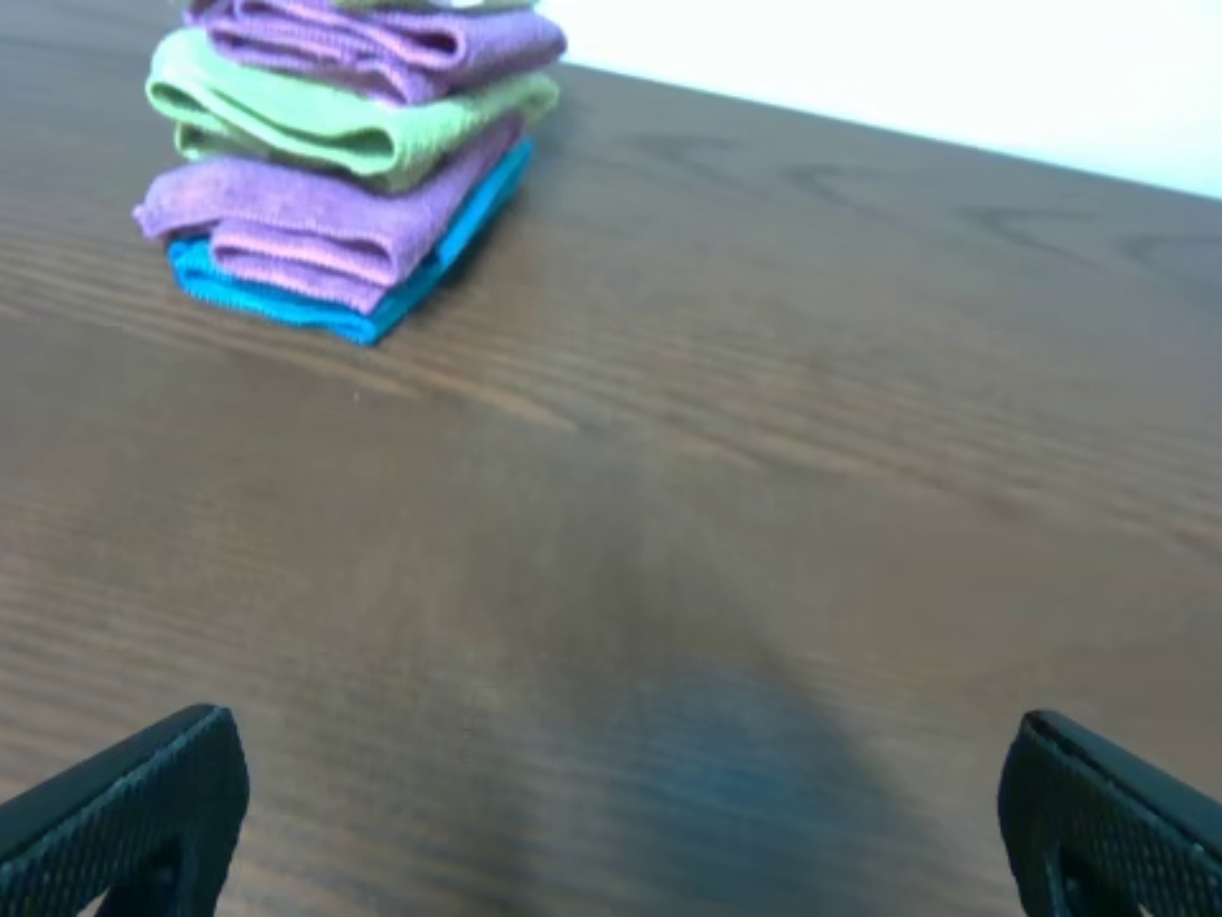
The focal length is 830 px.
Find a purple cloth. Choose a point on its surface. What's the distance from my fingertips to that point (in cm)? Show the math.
Where the fingertips would meet: pixel (610, 752), depth ≈ 9.5 cm
Purple cloth: pixel (403, 54), depth ≈ 30.5 cm
Forward = object depth - fingertip depth = 30.5 - 9.5 = 21.0 cm
Right of the fingertips ≈ -7.9 cm
Down from the fingertips ≈ -18.4 cm
Distance = sqrt(forward^2 + right^2 + down^2) = sqrt(21.0^2 + (-7.9)^2 + (-18.4)^2) = 29.0 cm
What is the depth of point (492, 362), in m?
0.340
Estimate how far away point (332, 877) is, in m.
0.202
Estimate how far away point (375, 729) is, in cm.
22.9
